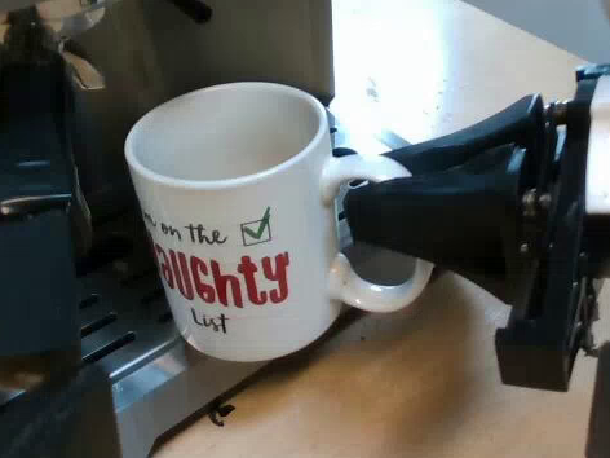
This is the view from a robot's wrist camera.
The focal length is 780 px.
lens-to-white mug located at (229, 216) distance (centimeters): 28.2
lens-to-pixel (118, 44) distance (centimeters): 38.2
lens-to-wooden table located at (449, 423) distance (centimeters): 39.7
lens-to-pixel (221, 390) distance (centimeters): 37.1
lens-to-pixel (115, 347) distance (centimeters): 35.5
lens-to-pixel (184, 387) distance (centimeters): 35.3
